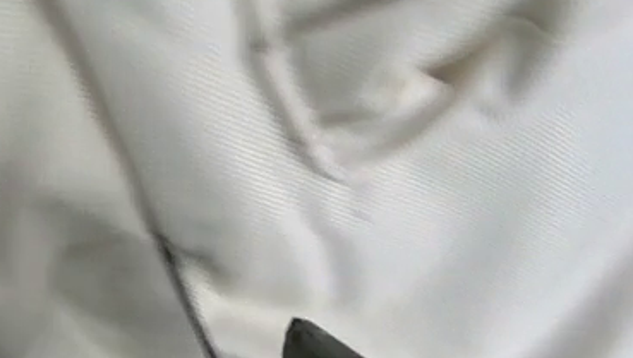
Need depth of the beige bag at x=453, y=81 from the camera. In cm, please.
Approx. 18 cm.
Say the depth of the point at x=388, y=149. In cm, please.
Approx. 17 cm.
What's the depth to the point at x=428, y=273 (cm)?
Approx. 20 cm.
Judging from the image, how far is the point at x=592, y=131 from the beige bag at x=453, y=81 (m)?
Approx. 0.05 m.
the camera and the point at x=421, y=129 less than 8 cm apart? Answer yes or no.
No.
